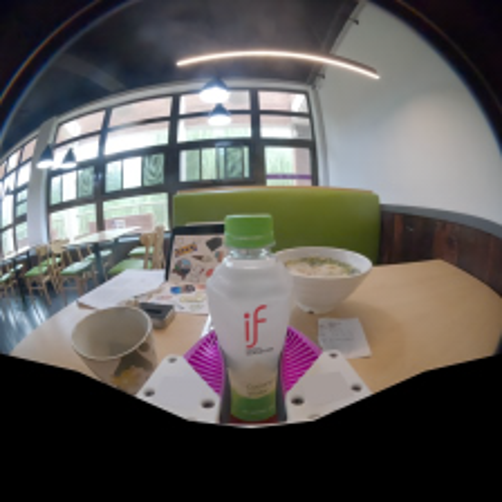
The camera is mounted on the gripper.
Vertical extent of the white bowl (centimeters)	9.1
